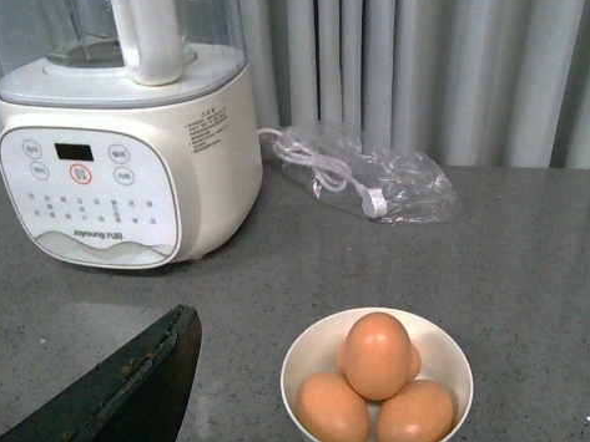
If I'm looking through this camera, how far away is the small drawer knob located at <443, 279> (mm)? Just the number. Not found
At which pixel can you see an egg, and how far away, in mm? <377, 355>, 292 mm
